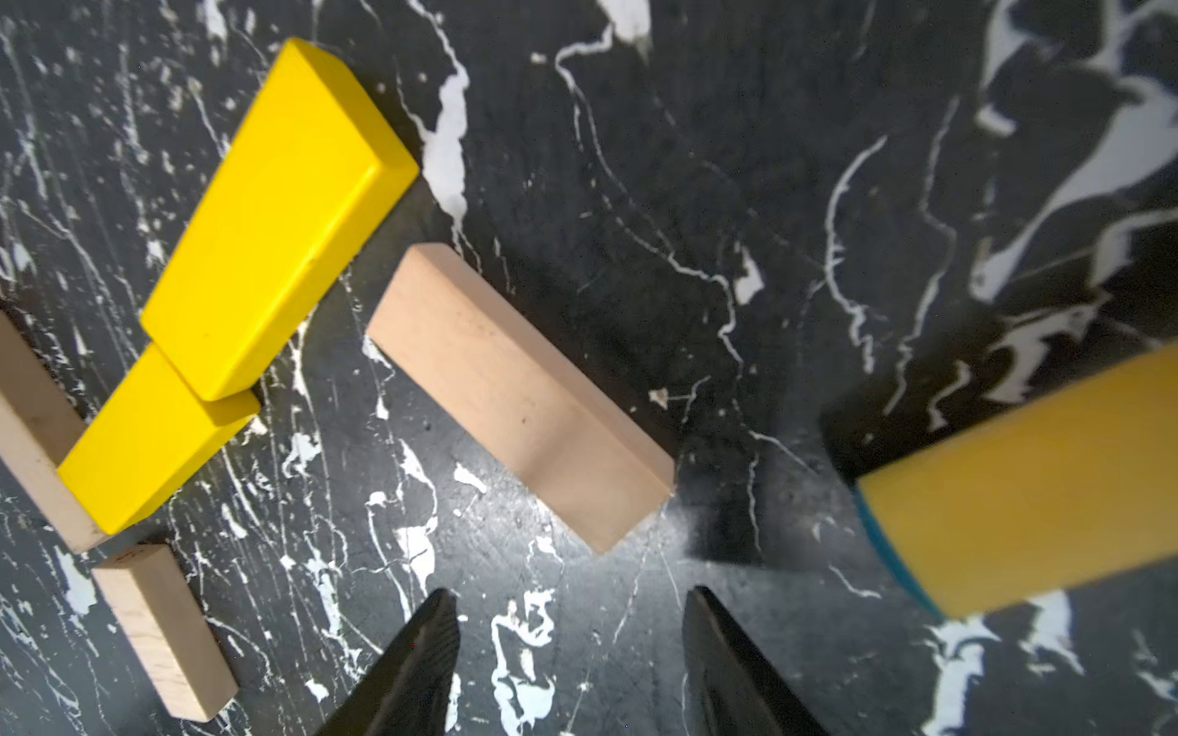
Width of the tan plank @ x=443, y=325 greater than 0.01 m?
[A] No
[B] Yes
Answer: [B] Yes
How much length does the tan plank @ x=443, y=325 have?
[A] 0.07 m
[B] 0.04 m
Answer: [A] 0.07 m
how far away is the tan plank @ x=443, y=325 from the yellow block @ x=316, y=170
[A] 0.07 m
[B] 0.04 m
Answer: [B] 0.04 m
